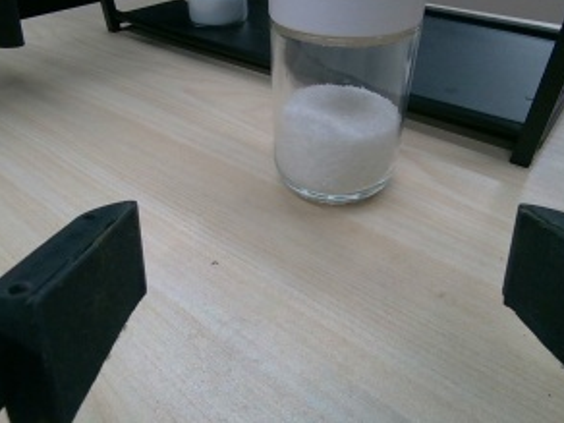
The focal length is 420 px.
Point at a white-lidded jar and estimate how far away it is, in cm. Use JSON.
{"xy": [348, 2], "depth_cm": 13.8}
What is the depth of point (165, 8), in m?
0.44
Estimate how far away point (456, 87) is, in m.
0.28
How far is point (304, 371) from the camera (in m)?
0.14
